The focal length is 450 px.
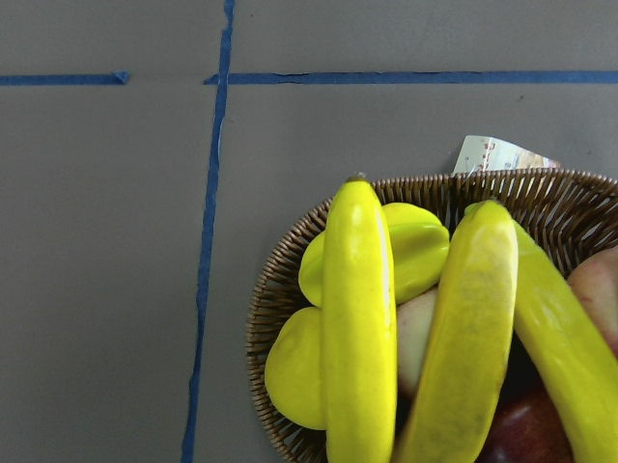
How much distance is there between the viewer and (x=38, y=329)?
388mm

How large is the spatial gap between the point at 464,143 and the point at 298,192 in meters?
0.14

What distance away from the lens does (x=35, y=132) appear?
409 millimetres

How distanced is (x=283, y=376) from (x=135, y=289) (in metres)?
0.17

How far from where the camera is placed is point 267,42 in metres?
0.38

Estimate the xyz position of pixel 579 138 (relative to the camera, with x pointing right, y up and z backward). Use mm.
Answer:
(202, 69, -334)

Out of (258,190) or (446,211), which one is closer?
(446,211)

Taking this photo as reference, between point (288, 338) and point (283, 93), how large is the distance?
8.05 inches

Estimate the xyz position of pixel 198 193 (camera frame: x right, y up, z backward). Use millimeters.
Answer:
(-94, 31, -377)

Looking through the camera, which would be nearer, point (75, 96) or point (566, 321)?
point (566, 321)

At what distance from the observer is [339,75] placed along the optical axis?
0.37 metres

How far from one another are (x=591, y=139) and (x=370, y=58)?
7.08 inches

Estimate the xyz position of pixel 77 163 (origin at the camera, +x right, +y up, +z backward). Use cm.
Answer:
(-20.8, 5.9, -39.8)

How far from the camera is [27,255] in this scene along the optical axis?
0.40m

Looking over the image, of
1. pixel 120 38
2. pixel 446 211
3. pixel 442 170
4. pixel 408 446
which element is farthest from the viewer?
pixel 120 38

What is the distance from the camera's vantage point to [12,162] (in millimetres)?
409

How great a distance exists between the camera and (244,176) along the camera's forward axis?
14.65 inches

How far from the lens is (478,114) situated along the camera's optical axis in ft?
1.14

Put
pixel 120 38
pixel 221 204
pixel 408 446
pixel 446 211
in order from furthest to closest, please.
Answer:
pixel 120 38
pixel 221 204
pixel 446 211
pixel 408 446

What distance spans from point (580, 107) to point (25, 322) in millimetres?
489

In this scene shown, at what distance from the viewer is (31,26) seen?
1.384 ft

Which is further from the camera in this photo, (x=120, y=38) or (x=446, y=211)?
(x=120, y=38)

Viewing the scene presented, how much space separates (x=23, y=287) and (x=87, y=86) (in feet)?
0.62
